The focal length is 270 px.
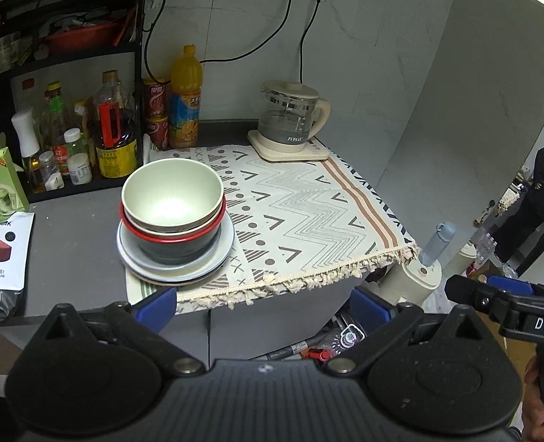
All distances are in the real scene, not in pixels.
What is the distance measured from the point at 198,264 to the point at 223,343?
1.308 feet

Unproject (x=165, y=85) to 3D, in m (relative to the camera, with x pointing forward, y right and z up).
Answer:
(0.550, -0.259, 0.334)

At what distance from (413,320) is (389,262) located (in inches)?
21.66

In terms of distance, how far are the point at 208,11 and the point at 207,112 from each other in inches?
11.81

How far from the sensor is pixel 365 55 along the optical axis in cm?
74.7

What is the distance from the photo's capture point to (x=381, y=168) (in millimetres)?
1259

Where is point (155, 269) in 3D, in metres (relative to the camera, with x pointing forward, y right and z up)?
(0.358, -0.170, -0.072)

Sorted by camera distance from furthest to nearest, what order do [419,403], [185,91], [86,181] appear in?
[185,91] > [86,181] > [419,403]

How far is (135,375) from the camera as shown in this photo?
0.050 metres

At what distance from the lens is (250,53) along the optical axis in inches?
23.63

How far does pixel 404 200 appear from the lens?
119.7 centimetres

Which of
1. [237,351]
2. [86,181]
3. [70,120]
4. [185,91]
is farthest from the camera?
[237,351]

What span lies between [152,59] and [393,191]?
119.7cm

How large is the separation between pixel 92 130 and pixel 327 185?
584mm

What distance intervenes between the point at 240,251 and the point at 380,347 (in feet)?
1.329

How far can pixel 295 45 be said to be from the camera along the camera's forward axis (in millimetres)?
648

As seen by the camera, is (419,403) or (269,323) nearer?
(419,403)

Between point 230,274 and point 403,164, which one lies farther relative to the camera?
point 403,164

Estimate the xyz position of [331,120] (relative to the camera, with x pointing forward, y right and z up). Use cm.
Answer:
(90.8, 22.0, 37.0)

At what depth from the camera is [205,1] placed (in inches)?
18.26

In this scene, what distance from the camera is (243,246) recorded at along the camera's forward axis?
0.473m

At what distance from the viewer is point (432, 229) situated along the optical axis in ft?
3.497
